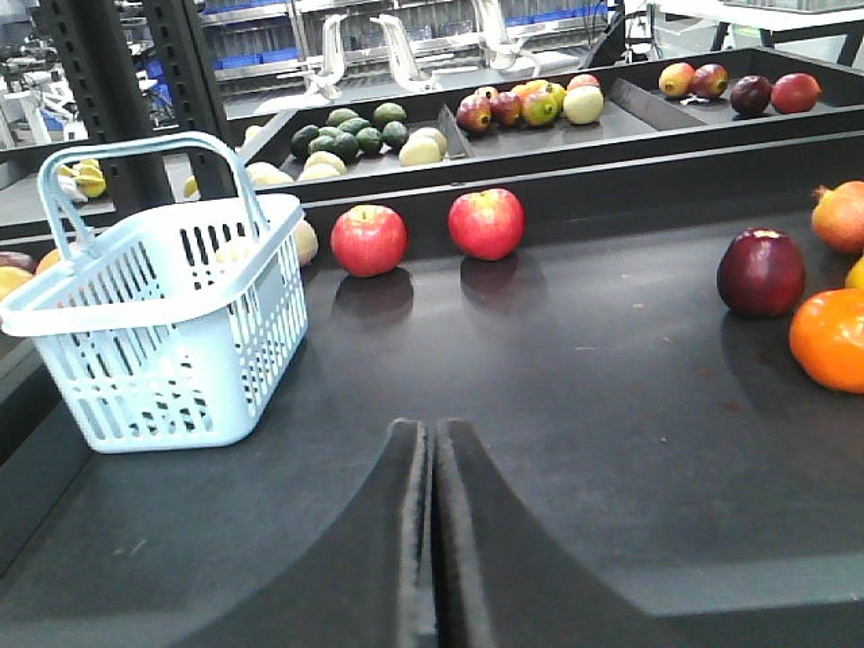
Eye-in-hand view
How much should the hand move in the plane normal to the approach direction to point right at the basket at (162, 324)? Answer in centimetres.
left 19.4 cm and down 12.5 cm
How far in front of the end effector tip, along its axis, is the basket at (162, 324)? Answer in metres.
0.366 m
